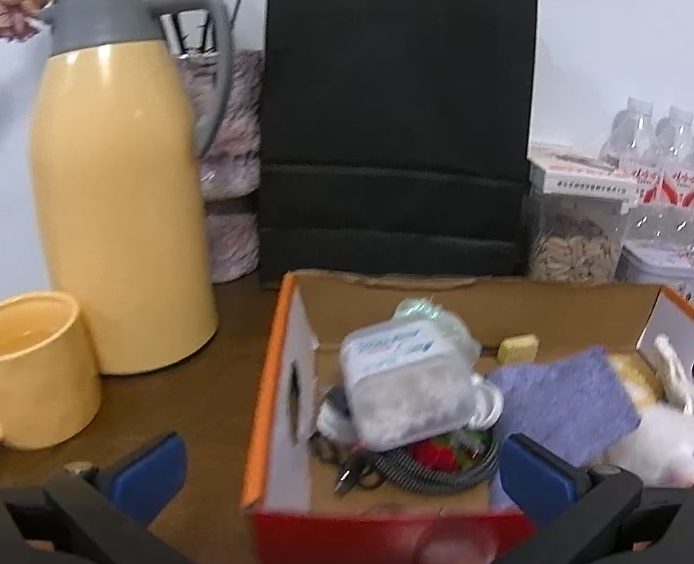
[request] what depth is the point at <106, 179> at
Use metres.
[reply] It's roughly 0.318 m from the lens.
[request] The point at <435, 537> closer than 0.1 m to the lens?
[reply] no
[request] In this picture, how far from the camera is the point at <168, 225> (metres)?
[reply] Its depth is about 0.357 m.
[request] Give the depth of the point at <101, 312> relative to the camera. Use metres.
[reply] Roughly 0.349 m from the viewpoint.
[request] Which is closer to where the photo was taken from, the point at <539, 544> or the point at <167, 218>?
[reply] The point at <539, 544>, by the look of it.
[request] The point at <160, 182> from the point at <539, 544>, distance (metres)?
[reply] Just about 0.338 m.
